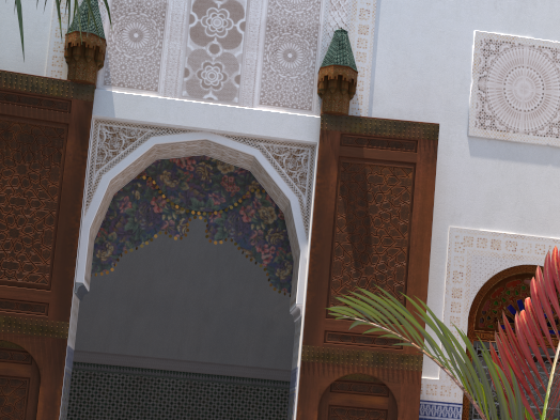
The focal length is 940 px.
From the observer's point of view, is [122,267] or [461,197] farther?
[122,267]

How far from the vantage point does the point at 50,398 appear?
13.7ft

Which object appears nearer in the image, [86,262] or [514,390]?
[514,390]

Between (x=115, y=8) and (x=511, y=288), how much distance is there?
2.36 m

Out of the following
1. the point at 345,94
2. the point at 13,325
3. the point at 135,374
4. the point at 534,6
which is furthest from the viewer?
the point at 135,374

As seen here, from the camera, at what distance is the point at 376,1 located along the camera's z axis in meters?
4.89

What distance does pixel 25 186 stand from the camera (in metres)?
4.37

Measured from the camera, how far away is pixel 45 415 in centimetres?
415

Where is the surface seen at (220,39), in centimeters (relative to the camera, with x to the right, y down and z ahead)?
(-29, -82, 475)

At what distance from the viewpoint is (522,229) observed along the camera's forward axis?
4.70 m

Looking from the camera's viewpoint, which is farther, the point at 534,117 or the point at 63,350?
the point at 534,117

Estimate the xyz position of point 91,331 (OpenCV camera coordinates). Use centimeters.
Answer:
(-143, 92, 706)

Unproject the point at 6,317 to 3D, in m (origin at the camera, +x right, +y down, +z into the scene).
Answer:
(-1.23, 0.49, 4.22)

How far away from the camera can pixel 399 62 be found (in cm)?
483

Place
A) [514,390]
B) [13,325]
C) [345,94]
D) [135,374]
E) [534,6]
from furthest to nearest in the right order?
[135,374]
[534,6]
[345,94]
[13,325]
[514,390]

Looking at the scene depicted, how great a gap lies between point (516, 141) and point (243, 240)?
1.46m

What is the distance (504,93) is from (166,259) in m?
3.28

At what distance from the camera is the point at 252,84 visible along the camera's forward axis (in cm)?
471

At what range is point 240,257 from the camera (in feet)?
24.0

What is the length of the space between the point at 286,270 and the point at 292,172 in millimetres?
514

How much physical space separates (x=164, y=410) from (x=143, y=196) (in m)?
2.67

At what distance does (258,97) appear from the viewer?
470 centimetres

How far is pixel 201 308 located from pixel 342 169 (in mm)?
2926
